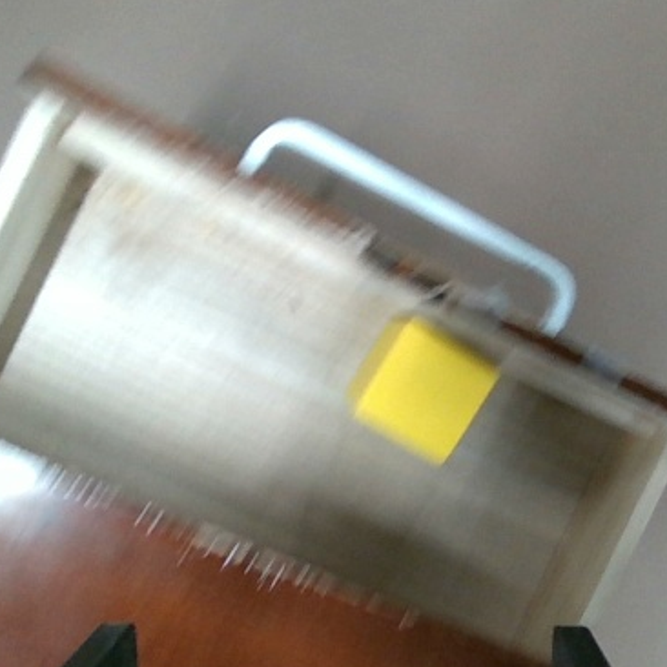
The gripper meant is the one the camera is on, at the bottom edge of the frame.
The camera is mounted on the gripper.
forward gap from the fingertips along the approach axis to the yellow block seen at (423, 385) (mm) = 152
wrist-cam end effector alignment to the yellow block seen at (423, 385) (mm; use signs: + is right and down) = [25, -45]
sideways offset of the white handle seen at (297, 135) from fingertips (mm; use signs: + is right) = -49
